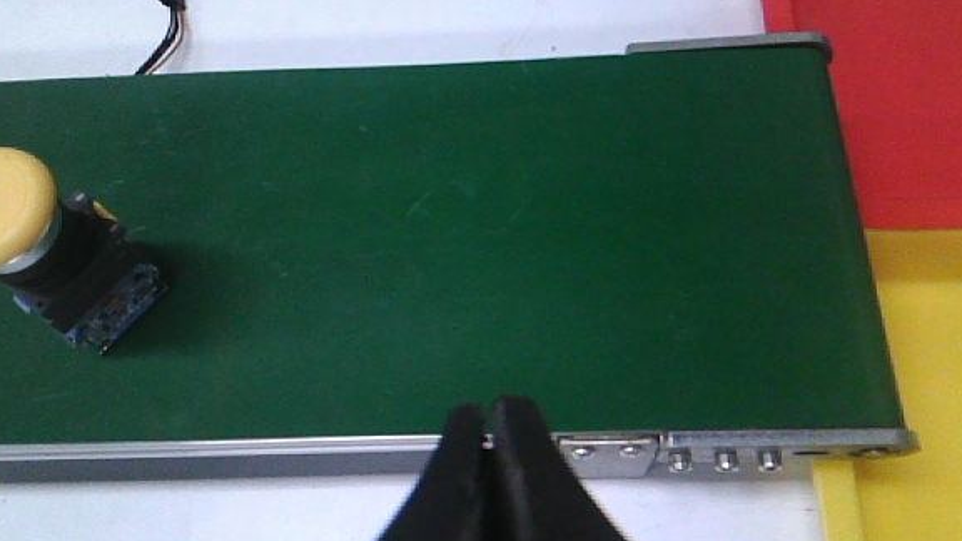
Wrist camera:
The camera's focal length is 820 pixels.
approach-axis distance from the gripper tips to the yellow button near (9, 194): 12 cm.
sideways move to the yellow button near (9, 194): 14 cm to the left.
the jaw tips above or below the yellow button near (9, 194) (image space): Below.
